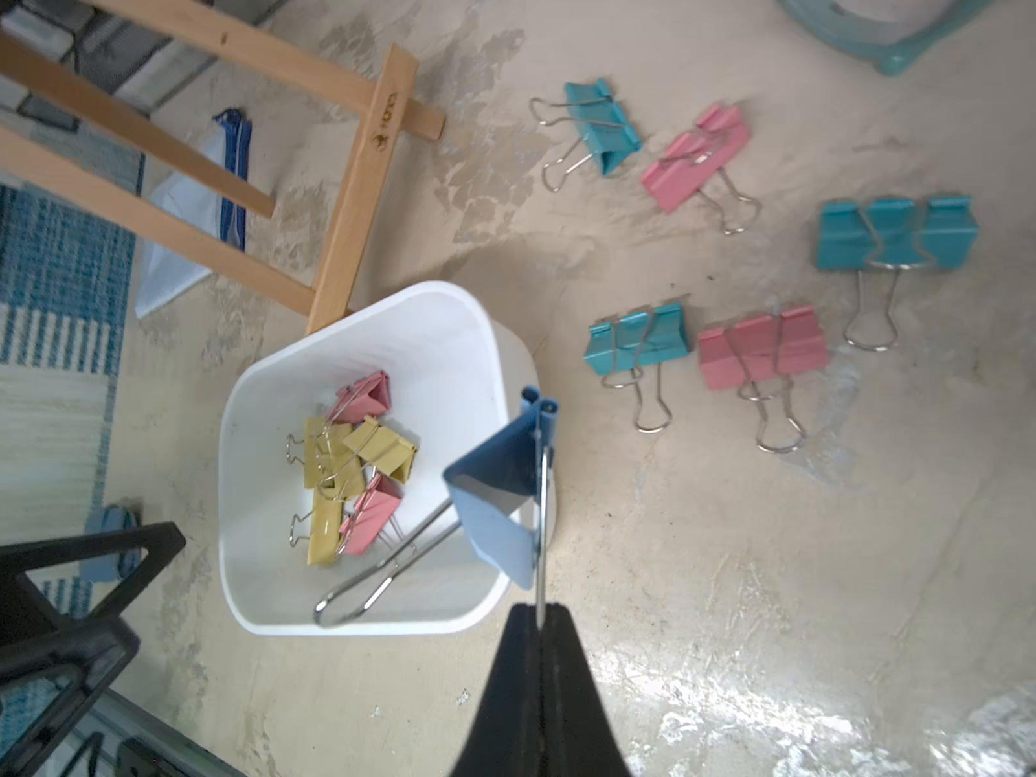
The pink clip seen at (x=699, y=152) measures 28 mm across.
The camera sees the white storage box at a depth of 303 mm.
